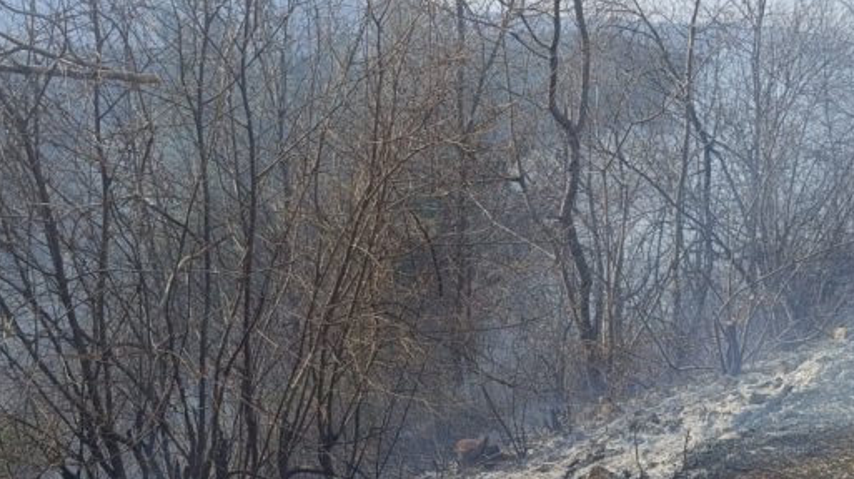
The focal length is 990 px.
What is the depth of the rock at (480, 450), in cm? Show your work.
Opposite edges: (455, 455), (502, 450)
Physical span ≈ 34.9 cm
Span in pixels = √((502 − 455)² + (455 − 450)²) = 47 px
Distance from the camera = focal length × physical span / span in pixels = 990 × 34.9 / 47 = 735.1 cm
